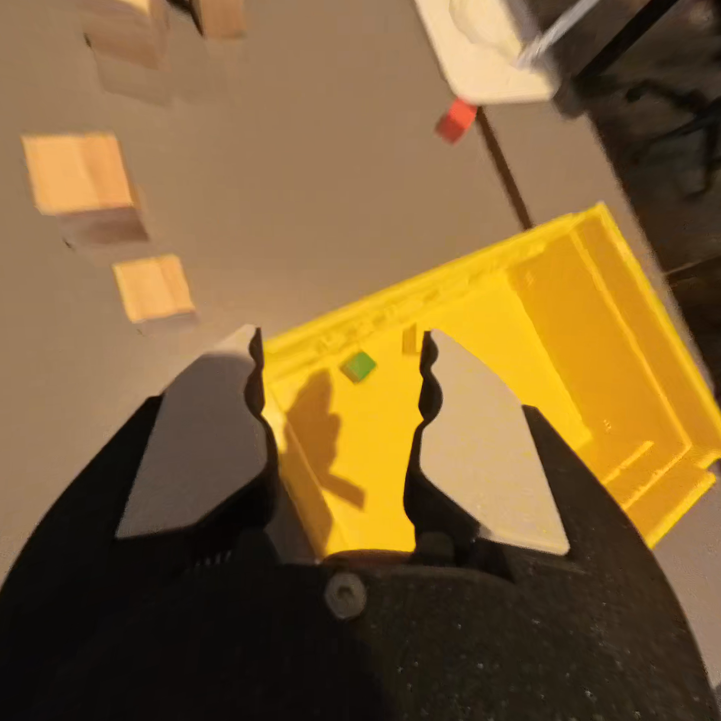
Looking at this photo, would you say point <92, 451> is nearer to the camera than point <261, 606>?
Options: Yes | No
No
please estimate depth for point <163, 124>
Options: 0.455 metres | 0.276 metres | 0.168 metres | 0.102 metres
0.276 metres
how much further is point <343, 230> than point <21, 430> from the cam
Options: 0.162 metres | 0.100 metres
0.100 metres
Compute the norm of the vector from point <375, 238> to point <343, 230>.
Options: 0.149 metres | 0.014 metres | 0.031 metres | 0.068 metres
0.031 metres
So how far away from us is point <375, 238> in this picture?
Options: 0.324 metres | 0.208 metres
0.324 metres
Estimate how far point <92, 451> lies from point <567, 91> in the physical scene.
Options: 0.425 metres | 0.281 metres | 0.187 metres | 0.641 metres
0.641 metres
